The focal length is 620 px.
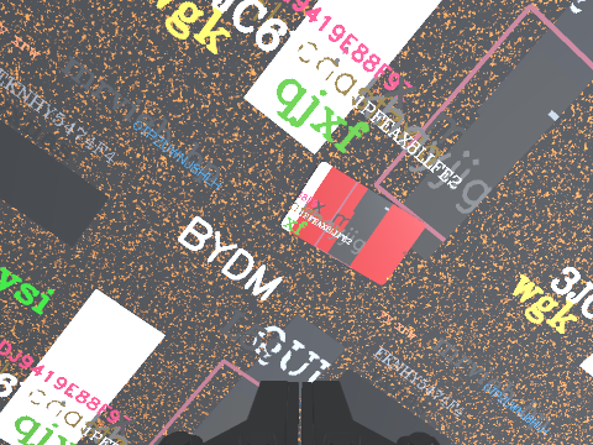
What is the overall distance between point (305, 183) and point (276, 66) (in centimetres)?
7.9

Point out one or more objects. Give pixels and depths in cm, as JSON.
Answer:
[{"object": "card", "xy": [352, 224], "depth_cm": 42.6}]

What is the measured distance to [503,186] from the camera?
420 mm

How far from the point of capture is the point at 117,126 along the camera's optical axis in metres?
0.403

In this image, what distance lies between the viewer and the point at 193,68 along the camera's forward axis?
0.393m

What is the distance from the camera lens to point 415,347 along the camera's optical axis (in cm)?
45.7

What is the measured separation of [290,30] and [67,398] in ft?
1.019

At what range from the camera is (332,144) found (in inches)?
16.11

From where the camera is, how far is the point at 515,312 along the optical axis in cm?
45.0

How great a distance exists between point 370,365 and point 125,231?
0.660 ft

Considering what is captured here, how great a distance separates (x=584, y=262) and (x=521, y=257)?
1.81 inches

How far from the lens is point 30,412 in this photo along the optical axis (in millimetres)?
468

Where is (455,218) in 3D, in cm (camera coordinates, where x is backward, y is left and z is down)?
(-42.7, -10.9, -0.3)

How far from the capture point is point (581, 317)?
0.452 meters

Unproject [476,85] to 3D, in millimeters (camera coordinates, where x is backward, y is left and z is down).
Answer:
(-399, -116, -88)

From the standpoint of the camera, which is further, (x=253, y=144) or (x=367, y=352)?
(x=367, y=352)
